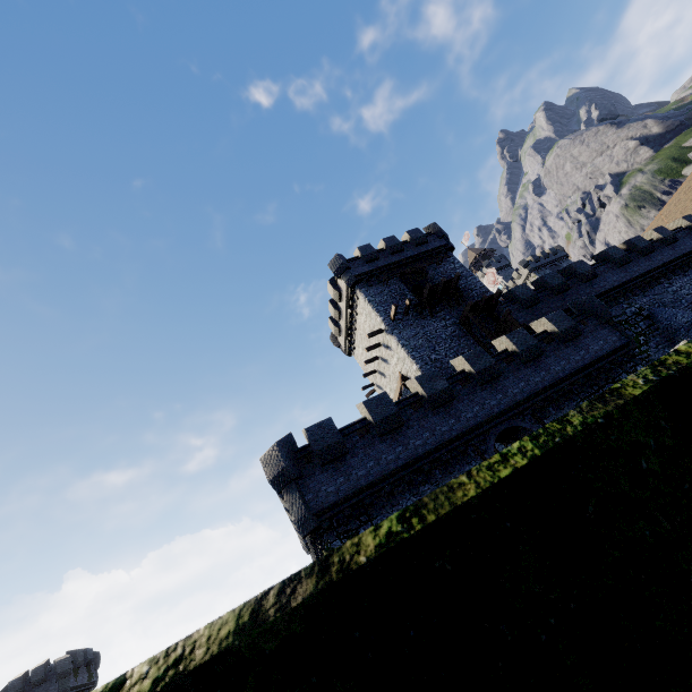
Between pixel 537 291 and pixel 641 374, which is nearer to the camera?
pixel 641 374

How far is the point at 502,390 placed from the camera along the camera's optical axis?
60.5 feet

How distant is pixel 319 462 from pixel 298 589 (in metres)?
15.8

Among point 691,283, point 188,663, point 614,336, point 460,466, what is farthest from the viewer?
point 691,283

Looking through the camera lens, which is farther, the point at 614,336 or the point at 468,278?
the point at 468,278

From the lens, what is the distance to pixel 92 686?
45157 millimetres

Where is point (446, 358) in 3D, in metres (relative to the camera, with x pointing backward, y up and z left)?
(-25.74, -0.91, -7.17)

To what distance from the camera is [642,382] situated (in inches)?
35.4

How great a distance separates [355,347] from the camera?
3587 centimetres

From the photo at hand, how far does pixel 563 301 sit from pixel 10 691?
69.0 m

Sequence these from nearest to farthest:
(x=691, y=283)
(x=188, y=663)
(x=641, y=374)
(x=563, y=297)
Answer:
1. (x=188, y=663)
2. (x=641, y=374)
3. (x=563, y=297)
4. (x=691, y=283)

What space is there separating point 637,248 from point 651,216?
68.0 metres

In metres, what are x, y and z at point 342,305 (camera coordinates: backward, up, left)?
(-33.13, 3.70, 0.31)

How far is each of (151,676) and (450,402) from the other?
18.4 metres

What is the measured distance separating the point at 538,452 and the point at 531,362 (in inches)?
828

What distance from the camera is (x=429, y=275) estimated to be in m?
31.1

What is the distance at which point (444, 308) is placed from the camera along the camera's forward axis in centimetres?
2862

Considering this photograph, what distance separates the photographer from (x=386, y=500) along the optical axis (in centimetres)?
1561

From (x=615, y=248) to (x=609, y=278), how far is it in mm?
3266

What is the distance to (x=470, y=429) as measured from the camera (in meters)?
17.1

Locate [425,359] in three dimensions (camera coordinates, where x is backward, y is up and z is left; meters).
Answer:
(-25.65, -0.98, -5.62)

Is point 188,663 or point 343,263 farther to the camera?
point 343,263

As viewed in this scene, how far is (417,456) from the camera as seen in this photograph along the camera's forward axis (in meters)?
16.2
